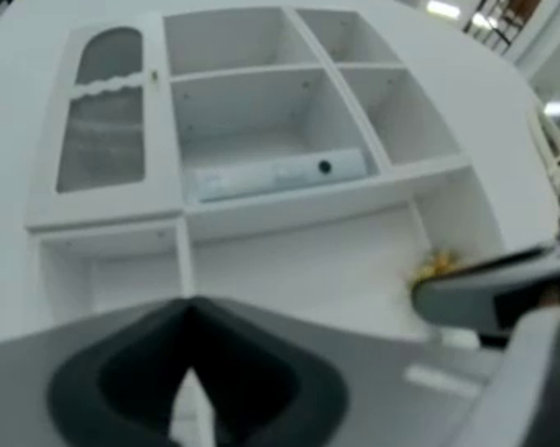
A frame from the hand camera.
Camera-to-spot at [265, 247] range? -> Estimated at 66.7 centimeters.
The spot at [232, 201] is less than 20 centimeters from camera, true? -> No.
checking depth order, the spot at [196, 179] or the spot at [183, 59] nearer the camera? -> The spot at [196, 179] is nearer.
what is distance between the spot at [265, 247] and the spot at [91, 229] -> About 43.1 centimeters.
how far away is the spot at [128, 176] from the camera in this shot -> The camera is 36.3 centimeters from the spot at [128, 176].
Camera distance of the spot at [375, 275]? -> Maybe 72.5 centimeters.
Estimate depth: the spot at [91, 229]. -> 33.4 centimeters or so.
